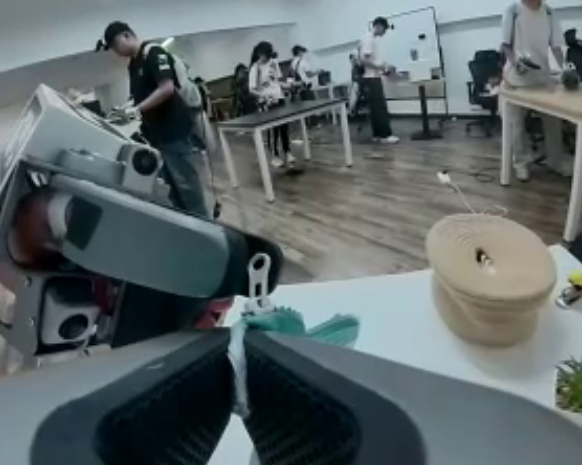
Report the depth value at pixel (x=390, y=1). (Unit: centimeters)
Close to 430.0 cm.

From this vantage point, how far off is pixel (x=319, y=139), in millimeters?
4893 mm or so.

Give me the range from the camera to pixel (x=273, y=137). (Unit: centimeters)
Close to 409.3 cm.

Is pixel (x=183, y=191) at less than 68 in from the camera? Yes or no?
no

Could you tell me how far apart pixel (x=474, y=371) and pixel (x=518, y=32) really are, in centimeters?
The distance is about 284.4 cm.

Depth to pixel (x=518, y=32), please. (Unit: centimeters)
Roughly 197.6 cm from the viewpoint.

